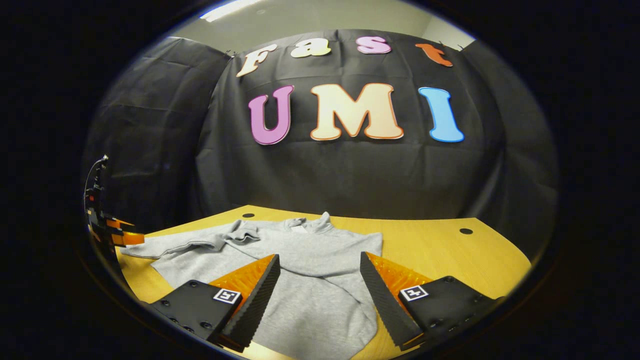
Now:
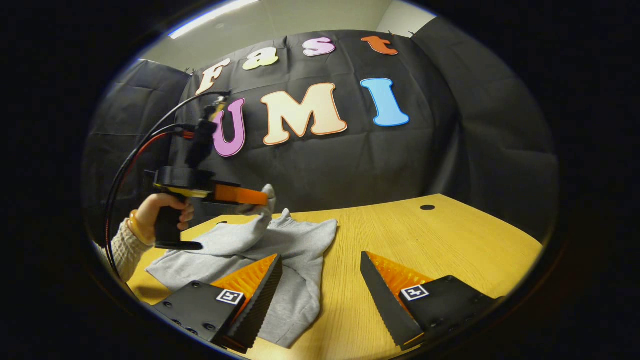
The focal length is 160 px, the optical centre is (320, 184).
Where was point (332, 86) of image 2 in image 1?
[390, 88]
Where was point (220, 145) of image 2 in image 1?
[259, 132]
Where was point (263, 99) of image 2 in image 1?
[314, 89]
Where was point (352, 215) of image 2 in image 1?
[394, 229]
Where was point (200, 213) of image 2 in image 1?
[224, 199]
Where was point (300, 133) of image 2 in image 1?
[352, 132]
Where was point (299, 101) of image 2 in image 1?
[354, 98]
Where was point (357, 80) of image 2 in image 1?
[415, 86]
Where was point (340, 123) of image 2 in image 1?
[396, 129]
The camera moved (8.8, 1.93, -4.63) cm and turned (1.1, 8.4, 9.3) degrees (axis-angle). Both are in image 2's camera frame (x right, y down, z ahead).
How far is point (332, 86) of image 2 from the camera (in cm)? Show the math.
In image 1: (390, 88)
Lens distortion: too large to triangulate
Estimated depth ≈ 59.9 cm
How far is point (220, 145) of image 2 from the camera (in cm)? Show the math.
In image 1: (259, 132)
Lens distortion: too large to triangulate
Estimated depth ≈ 69.7 cm
